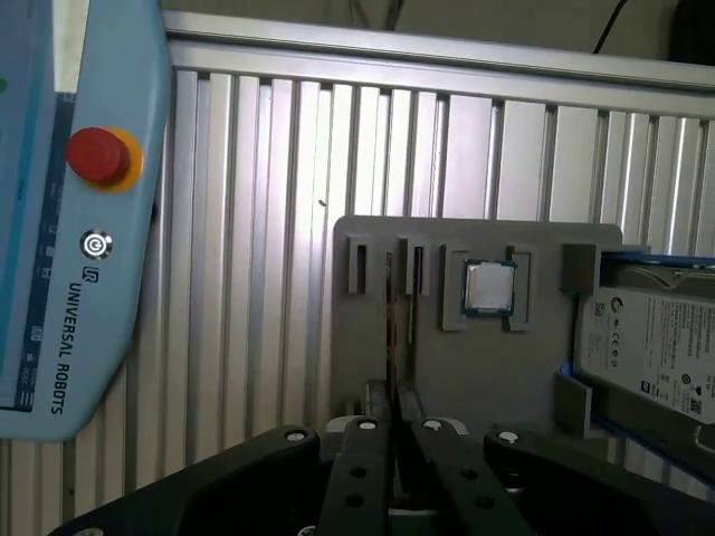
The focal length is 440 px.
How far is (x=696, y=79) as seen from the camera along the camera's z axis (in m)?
0.31

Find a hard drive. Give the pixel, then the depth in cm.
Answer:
[654, 336], 24.0 cm

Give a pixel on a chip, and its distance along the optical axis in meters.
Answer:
(491,288), 0.294 meters

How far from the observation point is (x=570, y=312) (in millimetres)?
313

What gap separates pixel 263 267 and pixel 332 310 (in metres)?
0.06

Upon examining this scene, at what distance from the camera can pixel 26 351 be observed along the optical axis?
0.846 ft

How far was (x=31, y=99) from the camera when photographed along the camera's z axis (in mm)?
247

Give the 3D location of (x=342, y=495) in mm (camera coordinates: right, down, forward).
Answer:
(-3, 42, 83)

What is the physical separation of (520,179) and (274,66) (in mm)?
184

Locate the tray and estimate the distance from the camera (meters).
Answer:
[369,239], 0.274 meters

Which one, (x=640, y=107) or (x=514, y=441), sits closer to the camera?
(x=514, y=441)

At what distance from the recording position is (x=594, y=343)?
11.32 inches

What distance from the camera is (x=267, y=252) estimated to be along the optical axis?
0.972 ft

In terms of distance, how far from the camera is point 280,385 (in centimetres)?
30.4

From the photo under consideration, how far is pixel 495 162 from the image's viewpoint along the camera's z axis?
0.31 m

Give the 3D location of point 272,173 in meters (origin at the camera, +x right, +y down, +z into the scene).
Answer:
(-0.057, -0.066, 0.293)

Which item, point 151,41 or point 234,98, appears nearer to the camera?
point 151,41

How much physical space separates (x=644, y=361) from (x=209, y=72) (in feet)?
1.04

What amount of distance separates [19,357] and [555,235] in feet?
1.15

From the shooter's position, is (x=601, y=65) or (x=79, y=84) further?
(x=601, y=65)
